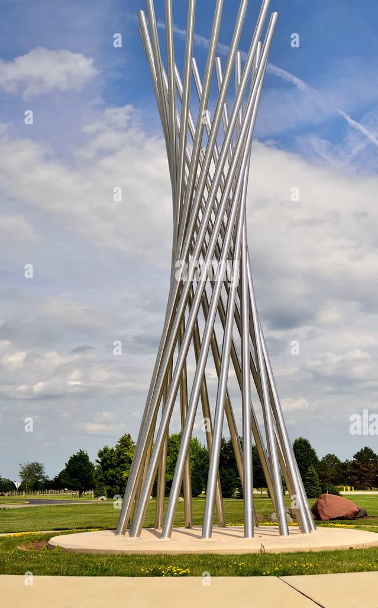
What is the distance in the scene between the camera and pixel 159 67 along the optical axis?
45.6 feet

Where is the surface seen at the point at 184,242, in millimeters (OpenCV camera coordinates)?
(-97, -1321, 13093)

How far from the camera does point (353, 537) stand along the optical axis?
11595mm

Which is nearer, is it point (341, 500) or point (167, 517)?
point (167, 517)

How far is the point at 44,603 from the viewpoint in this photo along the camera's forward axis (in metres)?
6.40

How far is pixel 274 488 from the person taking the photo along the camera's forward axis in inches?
475

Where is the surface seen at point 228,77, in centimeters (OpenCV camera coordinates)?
(87, -497, 1340)

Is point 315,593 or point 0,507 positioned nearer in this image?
point 315,593

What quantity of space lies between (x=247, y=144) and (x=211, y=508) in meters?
7.69

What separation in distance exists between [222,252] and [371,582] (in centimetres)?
742

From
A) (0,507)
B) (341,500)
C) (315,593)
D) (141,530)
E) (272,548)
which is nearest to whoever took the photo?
(315,593)

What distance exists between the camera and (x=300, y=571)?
8.21 meters

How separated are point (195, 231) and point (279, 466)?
531 centimetres

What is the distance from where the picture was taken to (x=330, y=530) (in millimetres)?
13203

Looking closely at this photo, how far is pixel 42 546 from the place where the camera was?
1193cm

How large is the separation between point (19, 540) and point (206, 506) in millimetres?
4311

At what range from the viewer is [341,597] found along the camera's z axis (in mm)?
6549

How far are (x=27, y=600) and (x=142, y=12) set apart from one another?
12.6 meters

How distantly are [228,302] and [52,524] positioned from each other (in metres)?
11.6

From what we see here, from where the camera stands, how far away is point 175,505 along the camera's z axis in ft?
37.8

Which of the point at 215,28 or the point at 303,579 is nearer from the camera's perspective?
the point at 303,579

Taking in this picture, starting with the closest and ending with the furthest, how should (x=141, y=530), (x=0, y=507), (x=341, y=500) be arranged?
(x=141, y=530), (x=341, y=500), (x=0, y=507)

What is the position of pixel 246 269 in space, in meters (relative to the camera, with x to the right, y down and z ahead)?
(1.27, -0.76, 13.42)
